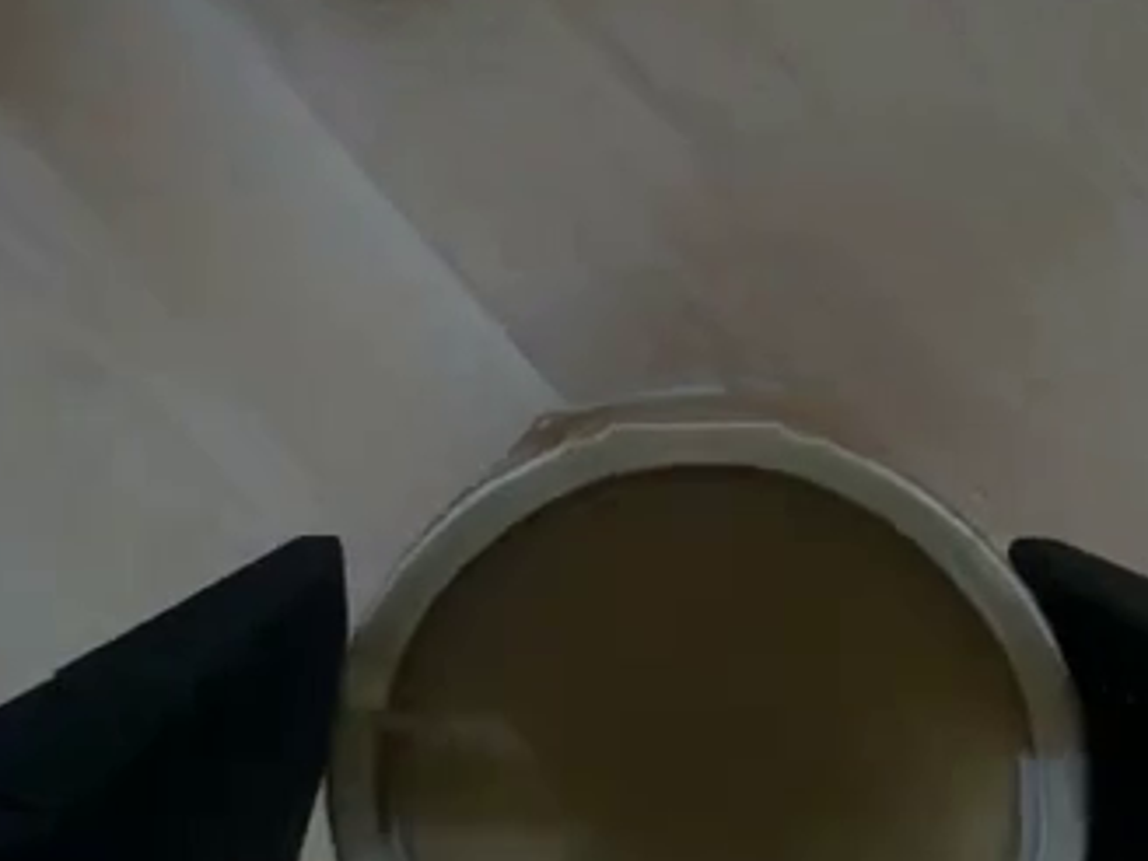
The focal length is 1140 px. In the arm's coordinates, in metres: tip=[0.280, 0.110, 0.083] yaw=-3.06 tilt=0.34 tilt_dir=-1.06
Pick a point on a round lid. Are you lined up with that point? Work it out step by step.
Round lid: pixel (708, 680)
Where the gripper would land: (677, 578)
Gap right in the image ≈ 0.004 m
Gap up in the image ≈ -0.003 m
Image right, in the arm's axes = (cos(yaw), sin(yaw)) = (cos(-3.06), sin(-3.06)) = (-0.997, -0.082)
Image up, in the arm's axes = (-sin(yaw), cos(yaw)) = (0.082, -0.997)
Move = gap right × image right + gap up × image up = 0.004 × (-0.997, -0.082) + (-0.003) × (0.082, -0.997) = (-0.004, 0.003) m
Goal = tip + move = (0.280, 0.110) + (-0.004, 0.003) = (0.276, 0.113) m
Length of the move = √((-0.004)² + 0.003²) = 0.005 m
Lined up (within 0.02 m)? 0.005 < 0.02, so yes
